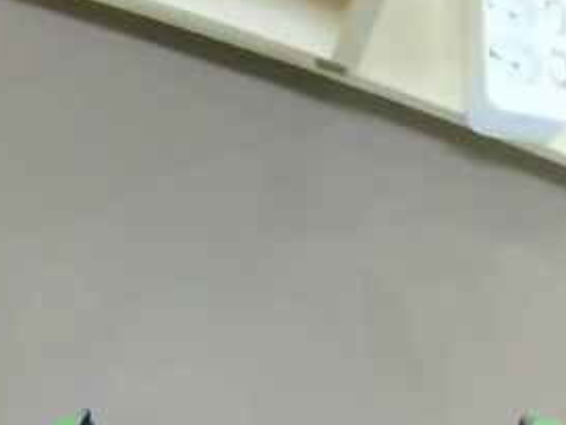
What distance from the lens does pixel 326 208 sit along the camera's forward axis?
0.53 m

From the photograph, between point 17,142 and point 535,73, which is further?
point 17,142

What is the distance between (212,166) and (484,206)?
202 millimetres

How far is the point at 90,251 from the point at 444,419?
26.9 centimetres

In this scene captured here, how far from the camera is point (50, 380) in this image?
0.47 meters

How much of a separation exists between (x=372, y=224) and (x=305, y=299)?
0.07 m

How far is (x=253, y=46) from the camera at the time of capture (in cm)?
50.3

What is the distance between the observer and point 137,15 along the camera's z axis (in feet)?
1.85

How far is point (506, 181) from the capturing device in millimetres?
555

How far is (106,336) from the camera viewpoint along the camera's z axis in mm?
487

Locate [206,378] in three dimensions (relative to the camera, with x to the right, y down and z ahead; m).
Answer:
(-0.051, 0.109, 0.486)

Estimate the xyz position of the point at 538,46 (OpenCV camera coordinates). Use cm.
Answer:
(17.4, -11.4, 48.5)

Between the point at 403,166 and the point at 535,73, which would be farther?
the point at 403,166

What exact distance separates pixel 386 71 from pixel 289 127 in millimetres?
84

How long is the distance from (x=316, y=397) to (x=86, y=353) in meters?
0.16

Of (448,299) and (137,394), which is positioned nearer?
(137,394)

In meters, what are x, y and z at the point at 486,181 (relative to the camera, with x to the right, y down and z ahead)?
(0.153, -0.024, 0.553)

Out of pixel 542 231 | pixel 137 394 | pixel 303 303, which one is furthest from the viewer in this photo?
pixel 542 231

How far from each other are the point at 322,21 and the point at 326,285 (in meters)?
0.18

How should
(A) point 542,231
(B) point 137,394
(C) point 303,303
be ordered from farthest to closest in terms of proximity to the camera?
(A) point 542,231 → (C) point 303,303 → (B) point 137,394

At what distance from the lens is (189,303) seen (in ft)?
1.64

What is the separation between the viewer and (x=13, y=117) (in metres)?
0.53

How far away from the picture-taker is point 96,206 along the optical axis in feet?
1.69
